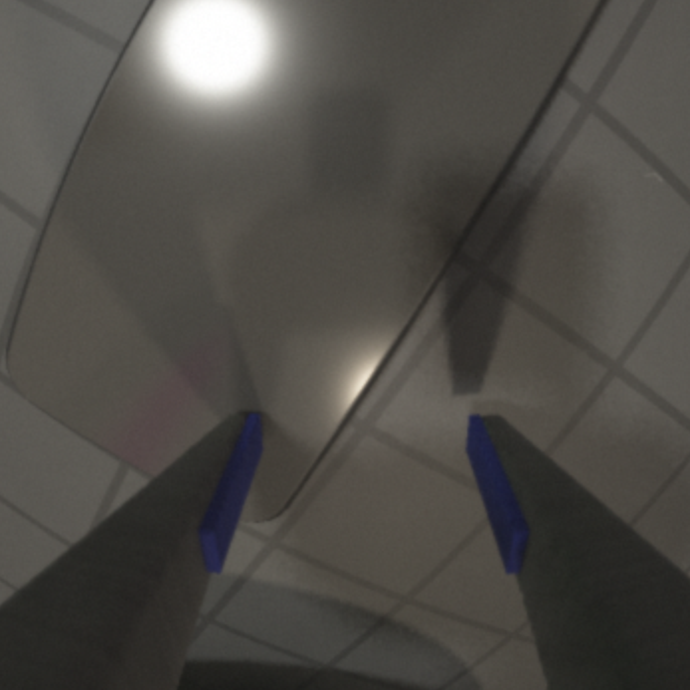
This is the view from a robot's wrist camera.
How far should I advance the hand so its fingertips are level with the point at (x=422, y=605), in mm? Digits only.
13

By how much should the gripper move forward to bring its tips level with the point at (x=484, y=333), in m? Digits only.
0.011

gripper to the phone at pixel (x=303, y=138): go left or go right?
left

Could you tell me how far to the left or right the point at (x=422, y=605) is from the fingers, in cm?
1.7 to the right

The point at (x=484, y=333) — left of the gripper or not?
no

